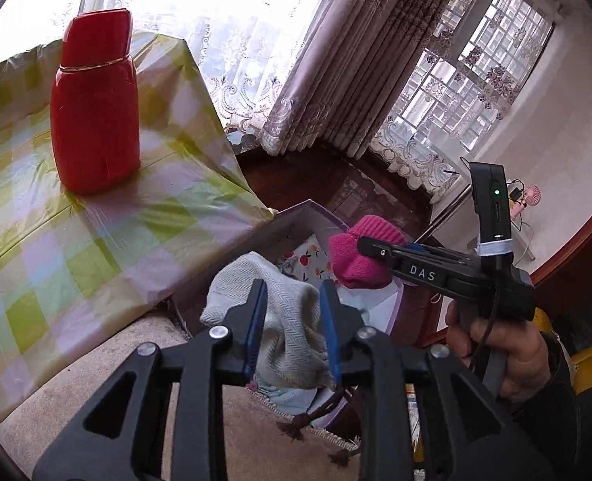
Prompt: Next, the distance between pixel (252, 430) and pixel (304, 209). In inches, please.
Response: 15.0

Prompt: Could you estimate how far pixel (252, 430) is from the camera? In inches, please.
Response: 5.1

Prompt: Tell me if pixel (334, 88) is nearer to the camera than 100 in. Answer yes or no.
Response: yes

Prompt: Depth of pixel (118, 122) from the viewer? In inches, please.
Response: 7.8

